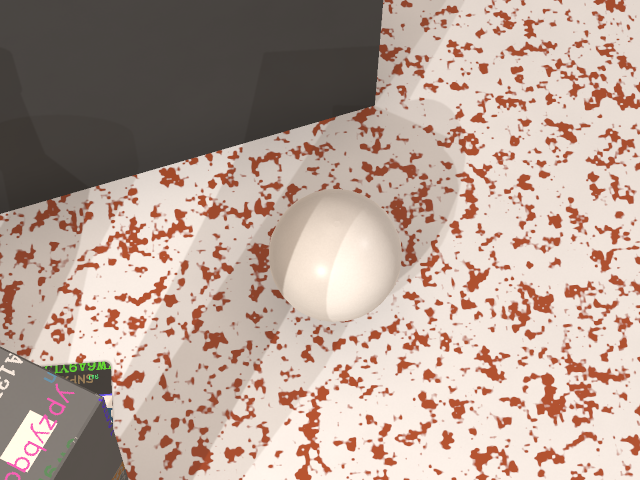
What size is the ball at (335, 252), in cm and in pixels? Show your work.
Real size ≈ 5.5 cm
Endpoints: (335, 189), (335, 321)
Apparent size = 321 − 189 = 132 px
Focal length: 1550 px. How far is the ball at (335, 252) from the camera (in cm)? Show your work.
Depth = focal length × real size ÷ apparent size = 1550 × 5.5 ÷ 132 = 64.6 cm
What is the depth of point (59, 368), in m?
0.667
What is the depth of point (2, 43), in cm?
59.6
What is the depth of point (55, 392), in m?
0.480
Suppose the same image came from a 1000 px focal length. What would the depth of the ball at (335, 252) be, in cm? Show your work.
Depth = focal length × real size ÷ apparent size = 1000 × 5.5 ÷ 132 = 41.7 cm
